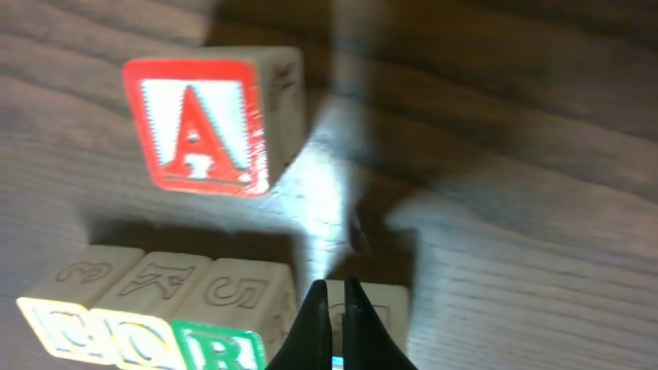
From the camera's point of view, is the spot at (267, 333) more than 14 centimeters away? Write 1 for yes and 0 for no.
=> 0
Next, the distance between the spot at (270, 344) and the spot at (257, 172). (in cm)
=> They're about 6.2 centimeters apart.
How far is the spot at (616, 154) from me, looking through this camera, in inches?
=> About 3.2 inches.
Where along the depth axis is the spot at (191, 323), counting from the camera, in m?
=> Around 0.100 meters.
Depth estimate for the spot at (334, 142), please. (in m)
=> About 0.097 meters.
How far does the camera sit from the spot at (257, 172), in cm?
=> Close to 7.1 centimeters.
